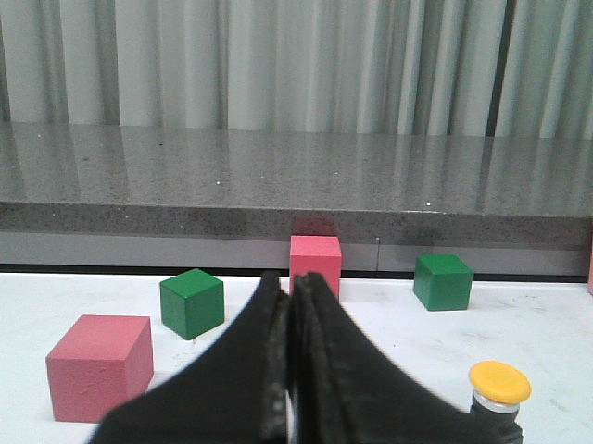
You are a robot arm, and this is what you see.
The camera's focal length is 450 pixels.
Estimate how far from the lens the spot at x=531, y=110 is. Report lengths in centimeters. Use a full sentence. The z-distance from the camera to the spot at x=531, y=110 is 119.1 cm.
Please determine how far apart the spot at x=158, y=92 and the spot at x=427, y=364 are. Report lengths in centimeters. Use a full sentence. A straight line from the spot at x=158, y=92 to the spot at x=427, y=364 would be 98.0 cm long.
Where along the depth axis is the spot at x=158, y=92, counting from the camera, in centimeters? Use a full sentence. The spot at x=158, y=92 has a depth from the camera of 117.1 cm.
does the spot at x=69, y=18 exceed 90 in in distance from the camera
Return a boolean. false
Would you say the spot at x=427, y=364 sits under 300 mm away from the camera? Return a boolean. false
